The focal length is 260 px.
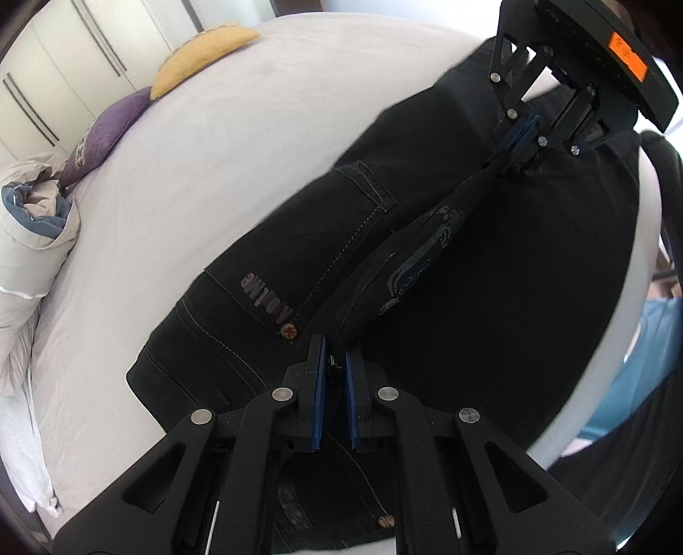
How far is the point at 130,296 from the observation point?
0.926ft

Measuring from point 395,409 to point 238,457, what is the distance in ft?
0.155

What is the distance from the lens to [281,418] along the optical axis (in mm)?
73

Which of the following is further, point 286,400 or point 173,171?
point 173,171

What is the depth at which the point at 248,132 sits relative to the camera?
362mm

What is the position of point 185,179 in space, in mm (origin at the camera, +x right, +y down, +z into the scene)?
(-250, -168, 351)

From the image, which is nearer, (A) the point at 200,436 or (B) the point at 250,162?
(A) the point at 200,436

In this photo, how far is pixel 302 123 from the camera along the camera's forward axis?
341 mm

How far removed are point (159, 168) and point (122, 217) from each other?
0.390ft

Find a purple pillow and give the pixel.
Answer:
[107,128]

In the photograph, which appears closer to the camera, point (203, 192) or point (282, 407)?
point (282, 407)

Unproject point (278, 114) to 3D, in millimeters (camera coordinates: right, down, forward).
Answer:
(-103, -280, 367)

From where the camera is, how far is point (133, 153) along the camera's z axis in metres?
0.471

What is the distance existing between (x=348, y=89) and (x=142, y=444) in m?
0.595

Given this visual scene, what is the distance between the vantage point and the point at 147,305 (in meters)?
0.269

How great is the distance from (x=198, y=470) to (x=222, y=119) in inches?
21.61

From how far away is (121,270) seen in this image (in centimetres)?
30.8

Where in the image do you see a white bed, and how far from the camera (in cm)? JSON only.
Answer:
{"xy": [192, 150], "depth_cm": 38.4}

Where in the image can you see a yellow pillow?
(205,51)

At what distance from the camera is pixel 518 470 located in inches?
1.75

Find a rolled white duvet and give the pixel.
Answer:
[32,219]
